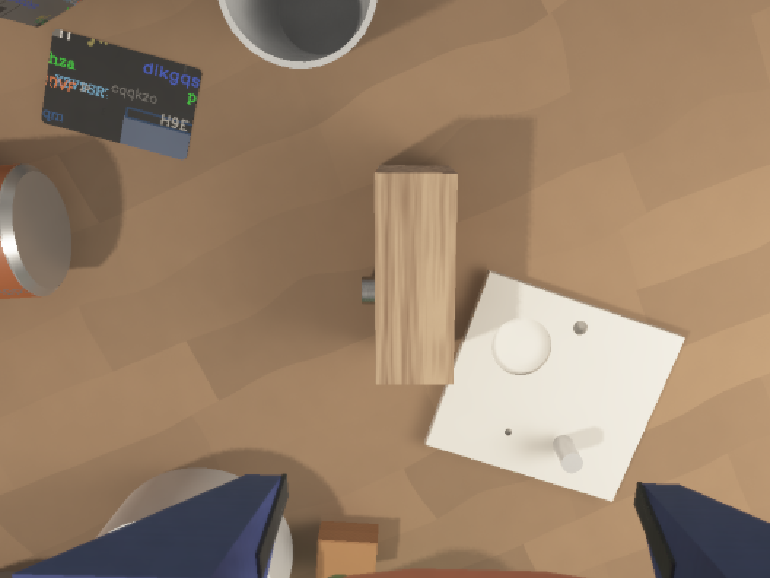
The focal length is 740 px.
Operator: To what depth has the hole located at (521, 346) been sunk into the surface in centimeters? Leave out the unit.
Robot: 0.4
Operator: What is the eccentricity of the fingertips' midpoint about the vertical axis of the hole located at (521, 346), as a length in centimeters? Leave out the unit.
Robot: 9.3
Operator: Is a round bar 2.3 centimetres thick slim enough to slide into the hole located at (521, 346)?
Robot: yes
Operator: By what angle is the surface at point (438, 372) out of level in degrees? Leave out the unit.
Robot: 0
